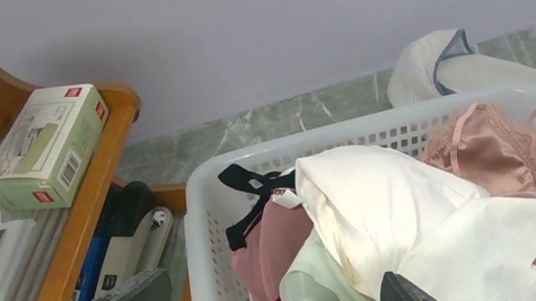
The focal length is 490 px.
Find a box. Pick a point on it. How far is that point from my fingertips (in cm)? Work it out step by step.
Where the fingertips would meet: pixel (274, 281), depth ≈ 14.9 cm
Box: pixel (31, 176), depth ≈ 34.6 cm
Forward = object depth − fingertip depth = 34.6 − 14.9 = 19.7 cm
Right of the fingertips ≈ -18.2 cm
Down from the fingertips ≈ -5.2 cm
Straight-line distance = √(forward² + right² + down²) = √(19.7² + (-18.2)² + (-5.2)²) = 27.3 cm
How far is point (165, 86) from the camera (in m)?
0.607
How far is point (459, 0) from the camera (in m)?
0.631
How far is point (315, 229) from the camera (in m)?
0.373
